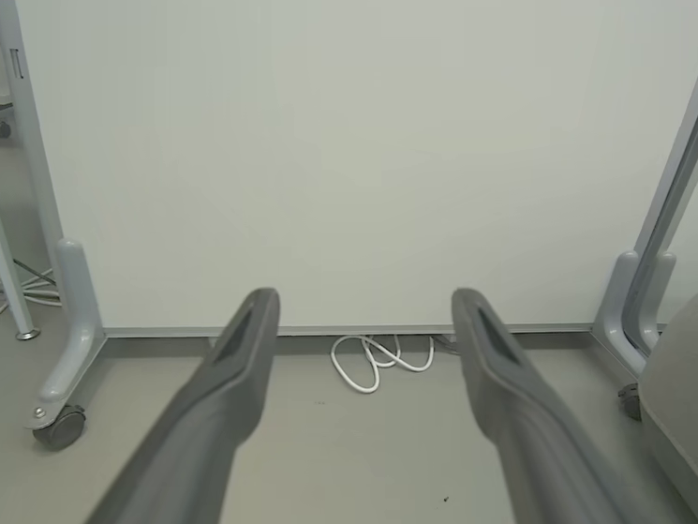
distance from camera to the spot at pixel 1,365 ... 0.816 m
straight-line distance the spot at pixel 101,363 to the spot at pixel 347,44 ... 0.674 m
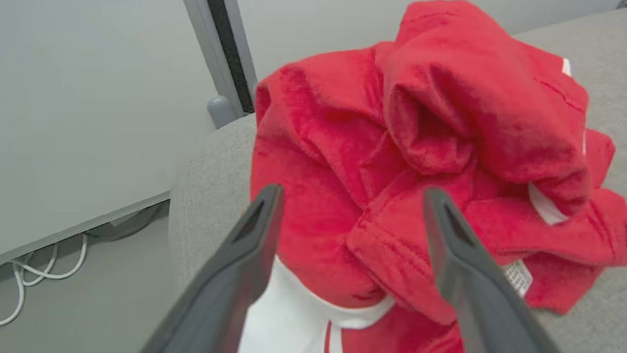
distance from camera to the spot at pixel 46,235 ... 0.675 m
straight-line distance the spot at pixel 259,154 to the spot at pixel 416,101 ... 0.113 m
